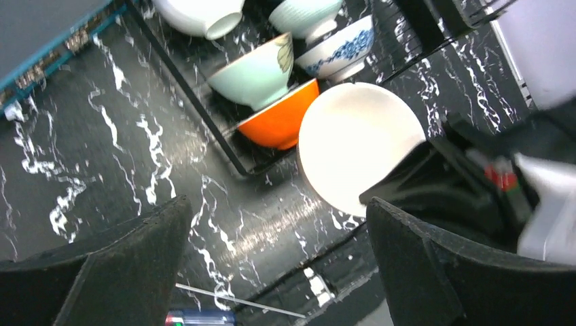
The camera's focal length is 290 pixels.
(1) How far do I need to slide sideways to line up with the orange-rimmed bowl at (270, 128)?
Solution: Left 1.2 centimetres.
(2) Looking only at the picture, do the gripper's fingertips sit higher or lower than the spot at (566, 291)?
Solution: Higher.
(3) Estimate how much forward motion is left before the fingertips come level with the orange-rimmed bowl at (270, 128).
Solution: Approximately 16.9 centimetres.
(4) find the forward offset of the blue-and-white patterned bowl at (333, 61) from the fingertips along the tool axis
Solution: Approximately 26.3 centimetres.
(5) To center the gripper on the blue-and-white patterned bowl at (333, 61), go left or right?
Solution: Right.
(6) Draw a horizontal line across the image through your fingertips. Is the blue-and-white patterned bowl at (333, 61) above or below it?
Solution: Above.
